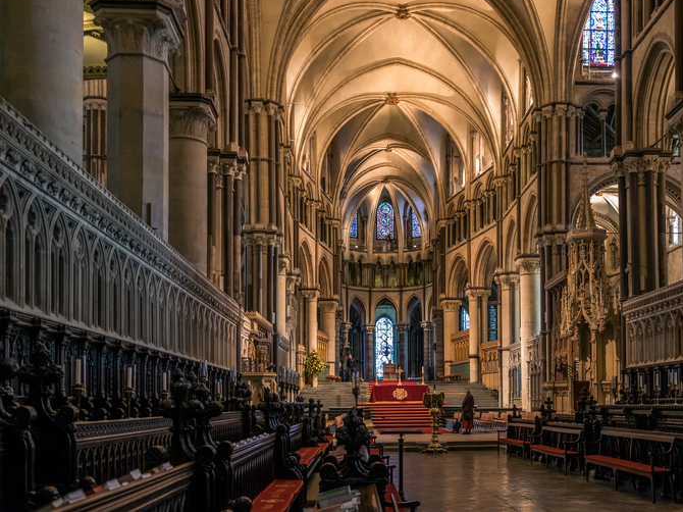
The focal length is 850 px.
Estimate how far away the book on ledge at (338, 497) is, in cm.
379.1
